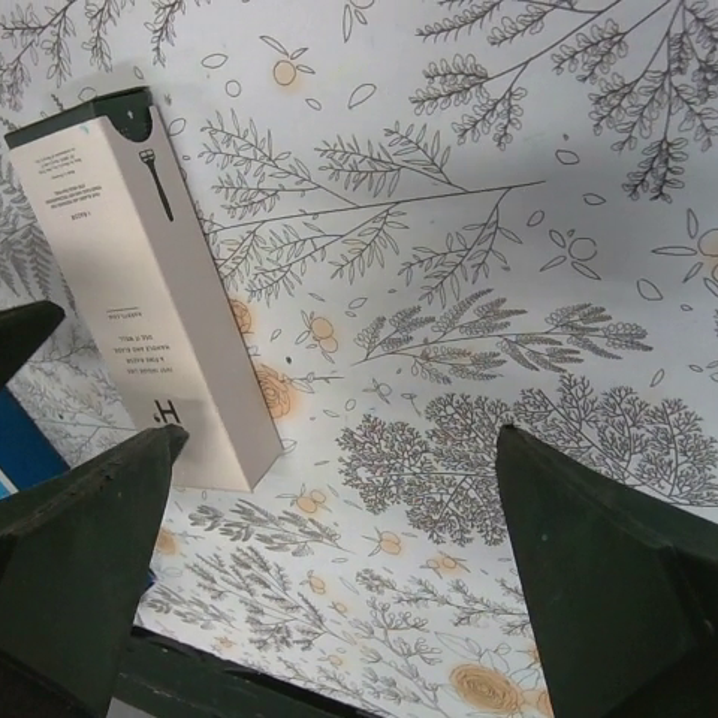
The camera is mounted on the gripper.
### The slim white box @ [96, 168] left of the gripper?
yes

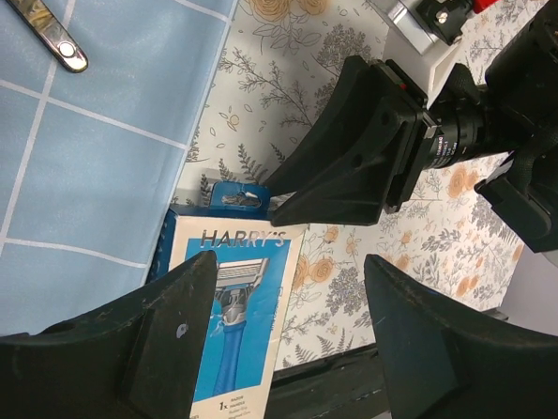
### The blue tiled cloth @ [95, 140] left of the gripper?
yes

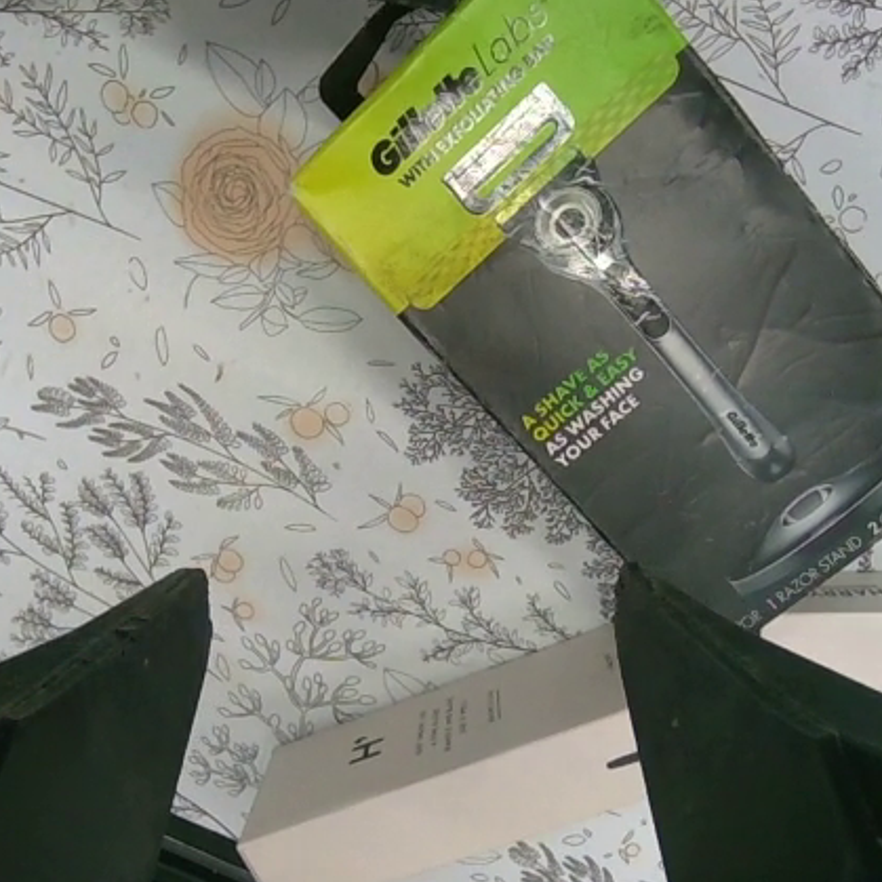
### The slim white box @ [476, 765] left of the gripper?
no

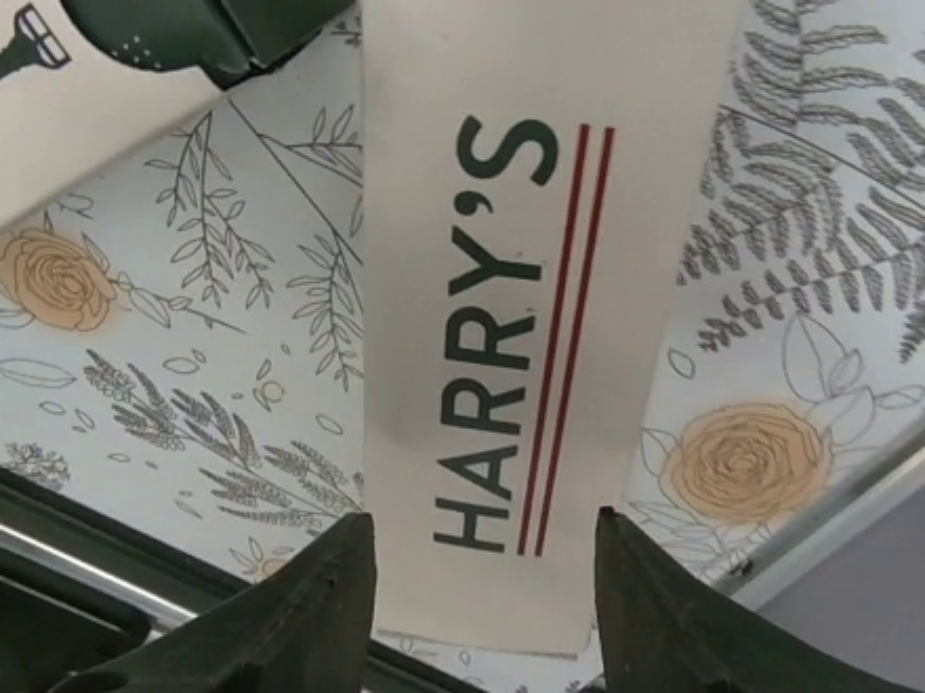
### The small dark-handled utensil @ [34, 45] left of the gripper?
yes

